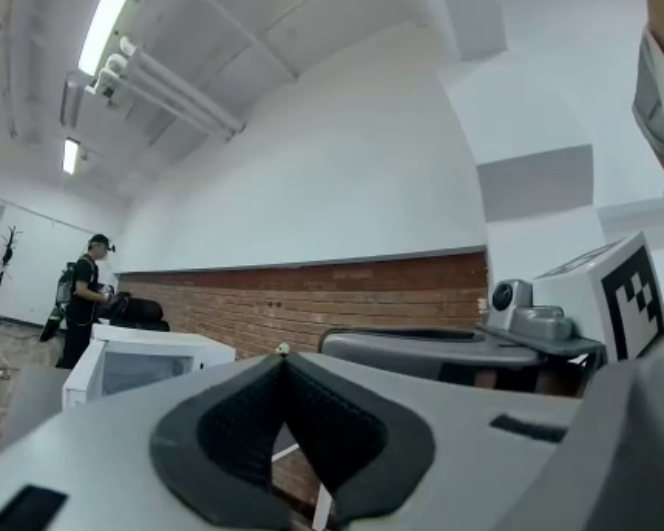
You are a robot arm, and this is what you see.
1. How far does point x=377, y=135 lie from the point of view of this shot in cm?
116.1
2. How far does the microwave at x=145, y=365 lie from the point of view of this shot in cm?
72.4
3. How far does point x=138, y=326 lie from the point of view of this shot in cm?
143.4
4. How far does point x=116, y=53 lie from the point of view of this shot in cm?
87.2
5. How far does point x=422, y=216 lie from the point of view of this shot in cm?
98.1
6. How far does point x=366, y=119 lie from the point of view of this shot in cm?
121.4
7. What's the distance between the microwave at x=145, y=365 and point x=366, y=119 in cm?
165.1
